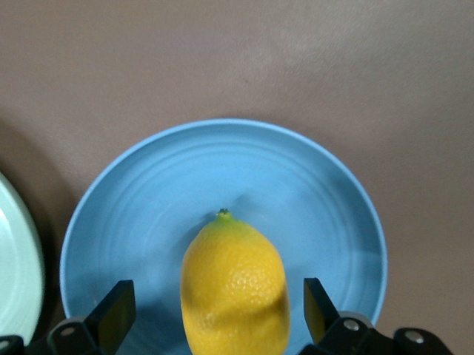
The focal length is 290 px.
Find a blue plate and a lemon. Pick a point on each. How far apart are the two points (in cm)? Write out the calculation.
Blue plate: pixel (134, 192), depth ≈ 16.8 cm
Lemon: pixel (235, 284), depth ≈ 13.6 cm
Difference in the image plane ≈ 7.3 cm
Depth difference = 16.8 − 13.6 = 3.2 cm
Straight-line distance = √(difference in the image plane² + depth difference²) = √(7.3² + 3.2²) = 8.0 cm
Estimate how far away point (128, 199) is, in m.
0.168
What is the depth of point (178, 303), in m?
0.189
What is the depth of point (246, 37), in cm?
17.2
